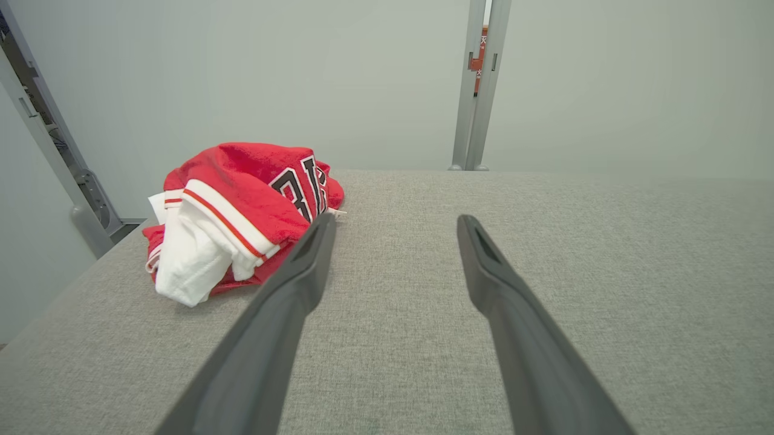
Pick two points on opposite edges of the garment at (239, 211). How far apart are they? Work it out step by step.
True size ≈ 16.4 cm
Opposite edges: (147, 271), (319, 161)
Size in the image = √((319 − 147)² + (271 − 161)²) = 204 px
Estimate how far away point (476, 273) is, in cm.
8.4
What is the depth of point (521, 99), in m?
0.670
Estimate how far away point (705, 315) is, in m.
0.210
